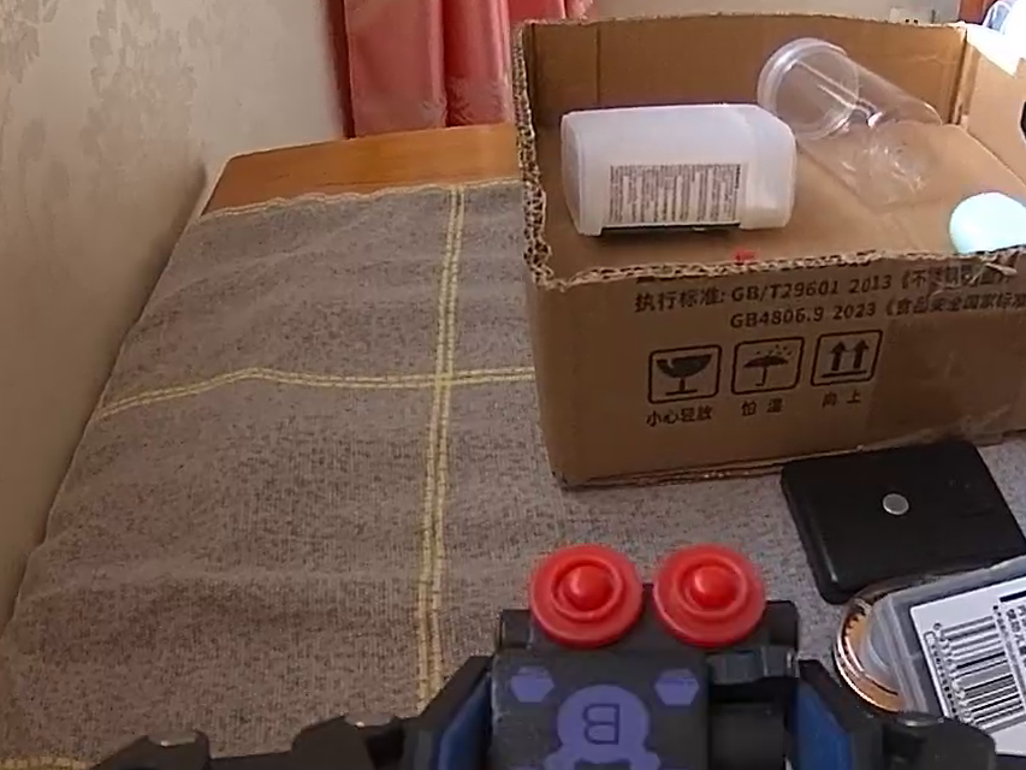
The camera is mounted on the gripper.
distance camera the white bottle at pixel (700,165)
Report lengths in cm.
31.8 cm
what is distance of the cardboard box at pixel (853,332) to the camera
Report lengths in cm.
24.8 cm
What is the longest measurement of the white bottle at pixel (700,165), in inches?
3.4 in
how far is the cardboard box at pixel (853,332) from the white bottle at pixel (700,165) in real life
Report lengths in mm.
108 mm
